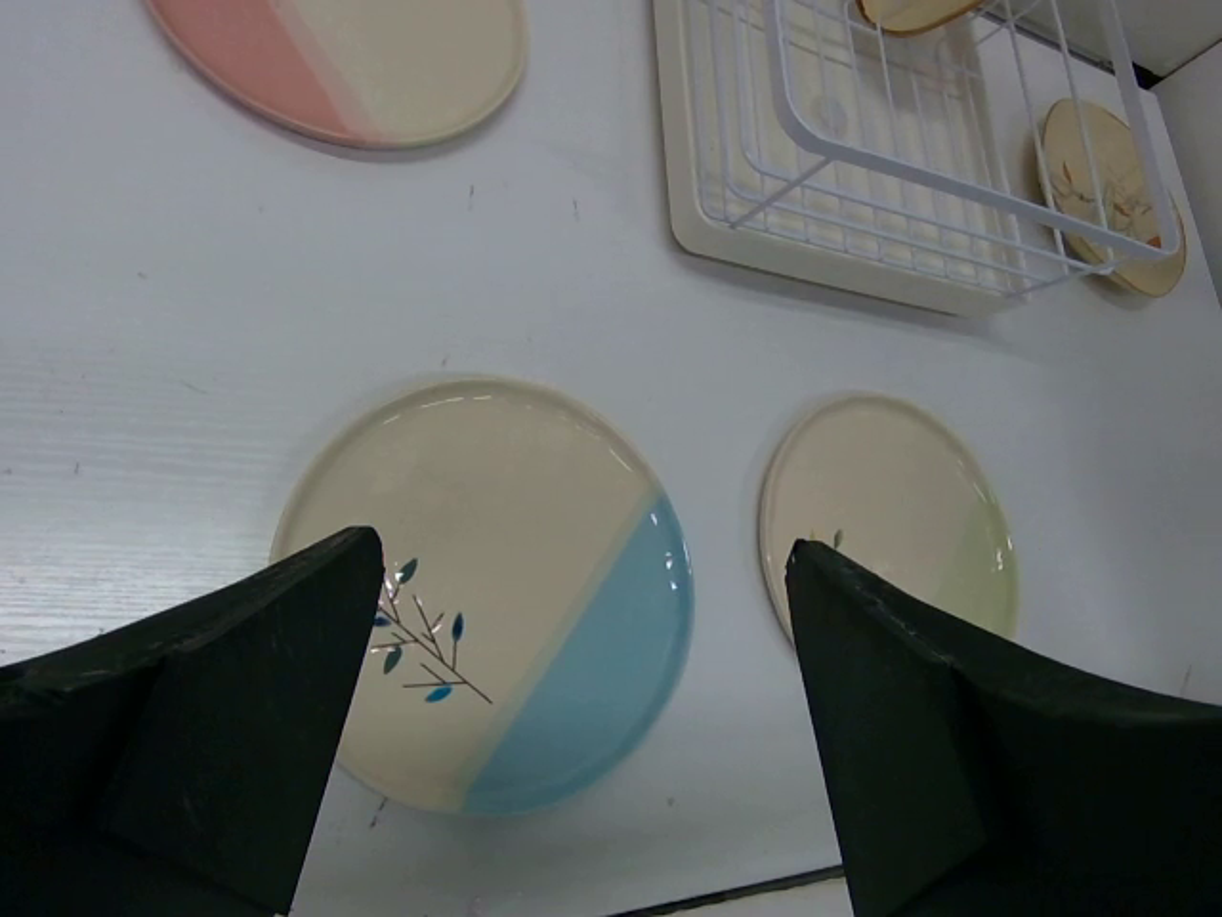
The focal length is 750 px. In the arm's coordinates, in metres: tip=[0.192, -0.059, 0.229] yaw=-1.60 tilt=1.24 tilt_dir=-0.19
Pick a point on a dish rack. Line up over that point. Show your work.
Dish rack: pixel (846, 153)
Spot straight below the gripper: (391, 640)
Error right in the picture ≈ 0.160 m
Error up in the picture ≈ 0.217 m
Picture right, in the arm's axes = (cos(yaw), sin(yaw)) = (cos(-1.60), sin(-1.60)) = (-0.029, -1.000)
Picture up, in the arm's axes = (-sin(yaw), cos(yaw)) = (1.000, -0.029)
Move = error right * picture right + error up * picture up = 0.160 * (-0.029, -1.000) + 0.217 * (1.000, -0.029) = (0.212, -0.166) m
New position = tip + move = (0.192, -0.059) + (0.212, -0.166) = (0.404, -0.225) m
Length of the move = sqrt(0.212^2 + (-0.166)^2) = 0.269 m
Lined up already (within 0.02 m)? 0.269 >= 0.02, so no
